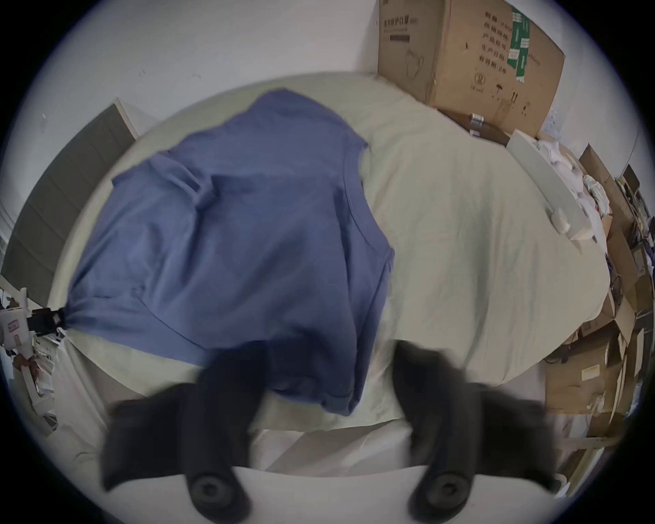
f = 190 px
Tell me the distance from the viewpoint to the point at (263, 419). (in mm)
About 106 millimeters.
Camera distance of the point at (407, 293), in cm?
About 15 centimeters.
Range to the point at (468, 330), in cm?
About 13 centimeters.
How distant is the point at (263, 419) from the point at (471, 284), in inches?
About 8 inches.
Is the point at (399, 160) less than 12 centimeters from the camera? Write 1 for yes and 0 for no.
0
